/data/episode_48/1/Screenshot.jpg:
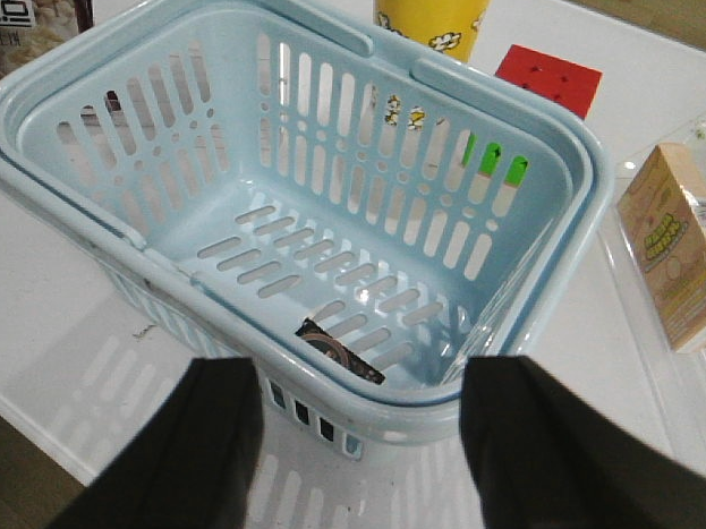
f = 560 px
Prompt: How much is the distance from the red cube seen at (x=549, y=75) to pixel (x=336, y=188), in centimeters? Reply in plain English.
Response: It comes to 22.4 cm.

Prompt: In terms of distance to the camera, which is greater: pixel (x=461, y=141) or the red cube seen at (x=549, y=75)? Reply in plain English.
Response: The red cube seen at (x=549, y=75) is the more distant one.

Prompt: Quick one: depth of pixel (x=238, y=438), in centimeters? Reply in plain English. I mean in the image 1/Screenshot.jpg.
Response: 9.3 cm.

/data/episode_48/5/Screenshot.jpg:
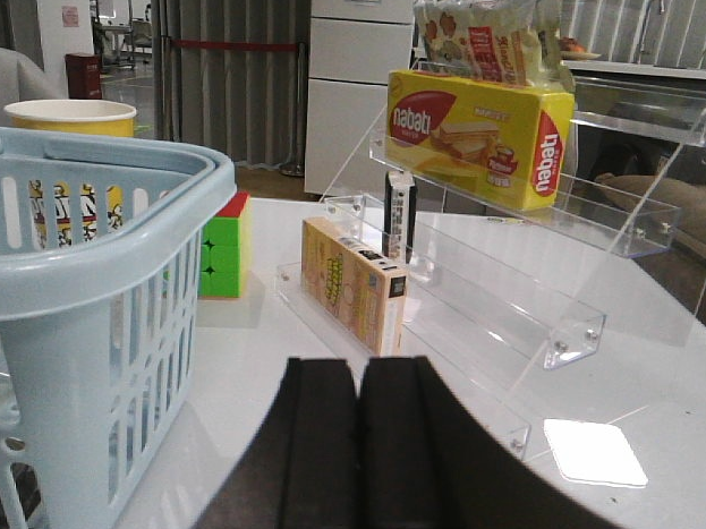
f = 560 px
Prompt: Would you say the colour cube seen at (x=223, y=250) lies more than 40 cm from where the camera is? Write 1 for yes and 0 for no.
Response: 1

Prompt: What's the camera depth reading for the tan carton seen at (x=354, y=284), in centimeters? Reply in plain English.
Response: It's roughly 50.1 cm from the lens.

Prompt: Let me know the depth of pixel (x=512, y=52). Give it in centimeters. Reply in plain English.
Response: Somewhere near 47.0 cm.

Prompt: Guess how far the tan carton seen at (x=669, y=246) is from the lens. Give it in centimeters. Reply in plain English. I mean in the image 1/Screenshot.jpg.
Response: Roughly 45.8 cm.

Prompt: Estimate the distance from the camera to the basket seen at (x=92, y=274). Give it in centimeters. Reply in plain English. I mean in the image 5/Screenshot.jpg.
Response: Depth: 20.9 cm.

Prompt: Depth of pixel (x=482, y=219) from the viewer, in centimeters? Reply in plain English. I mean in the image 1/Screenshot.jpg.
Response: About 40.1 cm.

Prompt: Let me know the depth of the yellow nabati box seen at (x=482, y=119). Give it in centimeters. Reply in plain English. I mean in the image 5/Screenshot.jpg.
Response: Approximately 46.1 cm.

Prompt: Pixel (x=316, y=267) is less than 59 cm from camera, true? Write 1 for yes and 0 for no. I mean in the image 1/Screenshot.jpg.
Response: 1

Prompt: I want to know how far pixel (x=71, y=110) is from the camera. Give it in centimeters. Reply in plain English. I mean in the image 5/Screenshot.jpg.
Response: Its depth is about 57.3 cm.

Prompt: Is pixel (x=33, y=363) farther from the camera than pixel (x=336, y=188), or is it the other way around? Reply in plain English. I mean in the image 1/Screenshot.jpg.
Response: That would be pixel (x=336, y=188).

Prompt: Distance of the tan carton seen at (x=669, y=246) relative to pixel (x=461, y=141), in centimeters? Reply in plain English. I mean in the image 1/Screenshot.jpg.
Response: Approximately 21.4 cm.

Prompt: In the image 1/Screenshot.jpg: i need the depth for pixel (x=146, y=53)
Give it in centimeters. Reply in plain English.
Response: Estimated at 36.8 cm.

